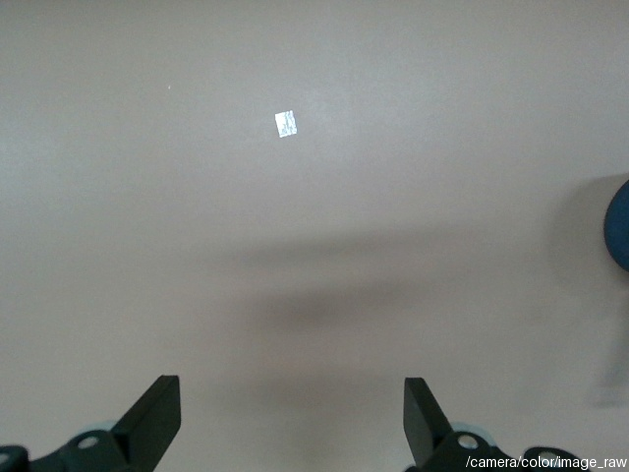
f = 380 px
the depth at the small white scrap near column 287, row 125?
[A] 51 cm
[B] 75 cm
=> [A] 51 cm
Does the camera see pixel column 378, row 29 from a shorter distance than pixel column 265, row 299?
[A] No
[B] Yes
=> [B] Yes
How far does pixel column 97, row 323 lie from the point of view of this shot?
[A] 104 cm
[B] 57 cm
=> [B] 57 cm
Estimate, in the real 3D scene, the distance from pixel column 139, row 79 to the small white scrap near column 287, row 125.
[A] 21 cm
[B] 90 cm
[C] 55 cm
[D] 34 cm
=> [A] 21 cm
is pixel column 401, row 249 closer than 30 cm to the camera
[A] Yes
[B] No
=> [B] No
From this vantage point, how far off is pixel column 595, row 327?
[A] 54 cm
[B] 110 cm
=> [A] 54 cm
